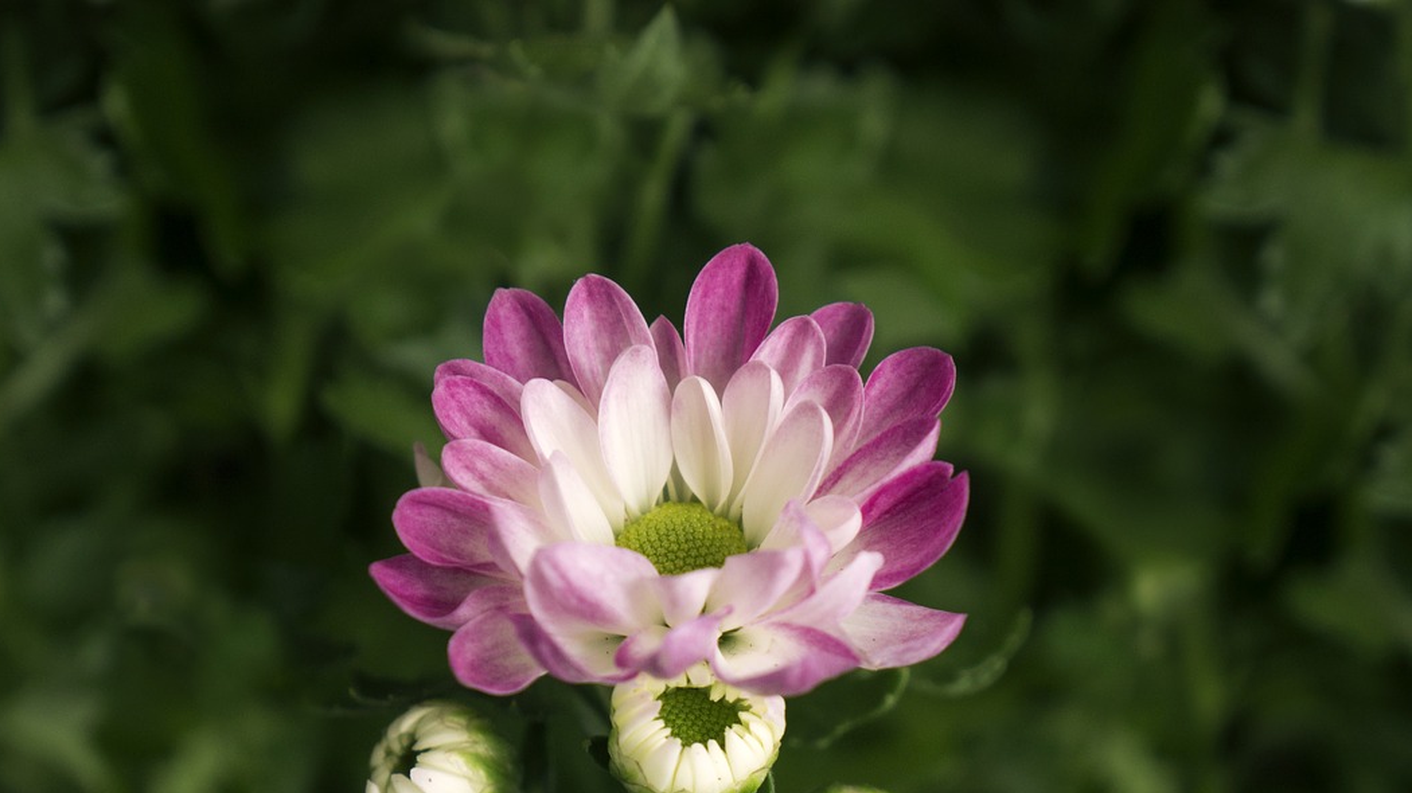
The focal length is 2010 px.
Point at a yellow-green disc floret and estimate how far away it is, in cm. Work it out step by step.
Location: (682, 538)
Edge pixels: (615, 538), (748, 546)
Apparent size = sqrt((748 - 615)^2 + (546 - 538)^2) = 133 px
Physical size: about 1.2 cm
Depth = focal length * physical size / apparent size = 2010 * 1.2 / 133 = 18.1 cm
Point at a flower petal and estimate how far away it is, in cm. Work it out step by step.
Location: (636, 429)
Edge pixels: (635, 348), (639, 514)
Apparent size = sqrt((639 - 635)^2 + (514 - 348)^2) = 166 px
Physical size: about 1.4 cm
Depth = focal length * physical size / apparent size = 2010 * 1.4 / 166 = 17.0 cm
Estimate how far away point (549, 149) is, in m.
0.30
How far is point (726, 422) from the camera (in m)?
0.18
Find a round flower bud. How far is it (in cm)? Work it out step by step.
Location: (691, 742)
Edge pixels: (609, 743), (779, 739)
Apparent size = sqrt((779 - 609)^2 + (743 - 739)^2) = 170 px
Physical size: about 1.5 cm
Depth = focal length * physical size / apparent size = 2010 * 1.5 / 170 = 17.7 cm
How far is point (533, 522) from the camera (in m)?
0.17
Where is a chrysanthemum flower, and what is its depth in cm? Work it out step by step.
Location: (682, 492)
Edge pixels: (397, 514), (960, 477)
Apparent size = sqrt((960 - 397)^2 + (514 - 477)^2) = 564 px
Physical size: about 4.9 cm
Depth = focal length * physical size / apparent size = 2010 * 4.9 / 564 = 17.5 cm
